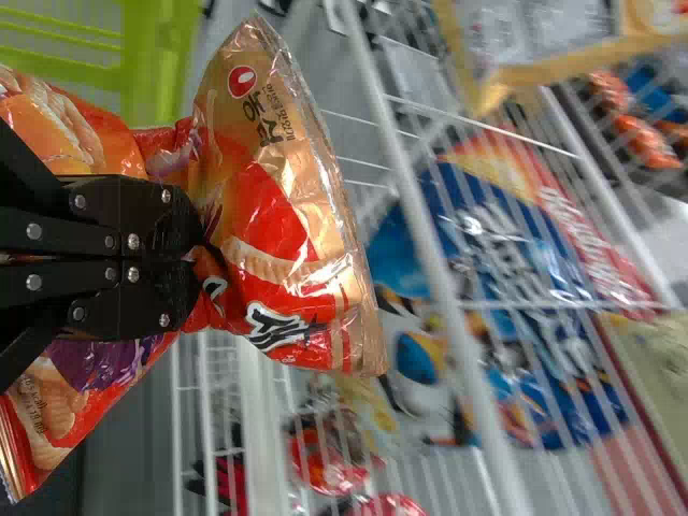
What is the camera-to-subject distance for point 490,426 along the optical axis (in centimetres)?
19.4

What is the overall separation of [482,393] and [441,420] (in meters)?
0.202

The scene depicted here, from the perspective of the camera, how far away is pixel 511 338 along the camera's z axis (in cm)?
35.8

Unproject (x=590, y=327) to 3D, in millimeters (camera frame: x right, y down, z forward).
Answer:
(187, 56, 326)

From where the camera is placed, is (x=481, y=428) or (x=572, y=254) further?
(x=572, y=254)

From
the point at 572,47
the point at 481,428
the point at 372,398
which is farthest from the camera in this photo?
the point at 372,398

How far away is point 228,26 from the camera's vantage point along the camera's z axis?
6.357 feet

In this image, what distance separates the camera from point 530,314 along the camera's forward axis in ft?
1.157

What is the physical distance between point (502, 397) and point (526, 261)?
11.7 cm

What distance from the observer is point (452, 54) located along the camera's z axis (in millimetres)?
381

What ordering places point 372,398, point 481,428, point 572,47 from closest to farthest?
1. point 481,428
2. point 572,47
3. point 372,398

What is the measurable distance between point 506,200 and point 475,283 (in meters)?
0.076

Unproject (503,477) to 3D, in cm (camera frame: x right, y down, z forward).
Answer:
(6.7, 9.7, 18.2)

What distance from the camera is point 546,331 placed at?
0.349 meters

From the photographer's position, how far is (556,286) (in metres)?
0.347

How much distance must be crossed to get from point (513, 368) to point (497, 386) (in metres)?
0.021

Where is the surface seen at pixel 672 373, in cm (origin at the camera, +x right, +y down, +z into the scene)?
(19.5, 7.1, 25.3)

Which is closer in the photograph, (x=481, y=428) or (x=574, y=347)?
(x=481, y=428)

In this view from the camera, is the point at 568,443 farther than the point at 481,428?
Yes

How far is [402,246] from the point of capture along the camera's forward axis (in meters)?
0.407

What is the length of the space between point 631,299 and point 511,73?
21.5 centimetres

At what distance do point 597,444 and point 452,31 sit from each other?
36.8 centimetres

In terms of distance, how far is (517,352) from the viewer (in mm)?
356
